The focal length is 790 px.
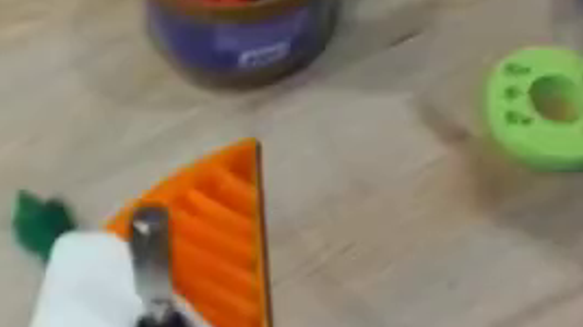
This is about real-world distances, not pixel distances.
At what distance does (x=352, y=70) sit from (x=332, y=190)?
94 mm

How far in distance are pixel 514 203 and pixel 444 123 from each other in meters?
0.069

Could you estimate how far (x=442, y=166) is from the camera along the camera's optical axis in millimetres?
511

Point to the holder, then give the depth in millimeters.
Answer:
(252, 33), 474 millimeters

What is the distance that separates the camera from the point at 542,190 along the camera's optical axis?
0.503 metres

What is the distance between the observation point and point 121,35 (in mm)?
561

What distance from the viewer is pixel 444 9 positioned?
0.574m

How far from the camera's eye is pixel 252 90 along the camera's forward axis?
53.8cm

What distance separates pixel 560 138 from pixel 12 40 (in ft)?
1.239

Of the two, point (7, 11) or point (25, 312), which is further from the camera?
point (7, 11)

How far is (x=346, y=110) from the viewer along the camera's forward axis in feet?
1.741

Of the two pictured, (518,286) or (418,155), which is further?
(418,155)

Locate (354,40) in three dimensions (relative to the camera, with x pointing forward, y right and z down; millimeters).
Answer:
(560, 45, -87)

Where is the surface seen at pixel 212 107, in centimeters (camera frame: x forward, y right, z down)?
(53.1, -5.3, -3.8)

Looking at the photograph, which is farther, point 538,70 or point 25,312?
point 538,70

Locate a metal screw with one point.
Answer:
(156, 280)

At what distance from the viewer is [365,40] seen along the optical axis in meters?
0.560

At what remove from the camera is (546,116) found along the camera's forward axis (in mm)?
529

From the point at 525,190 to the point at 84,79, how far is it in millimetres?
301
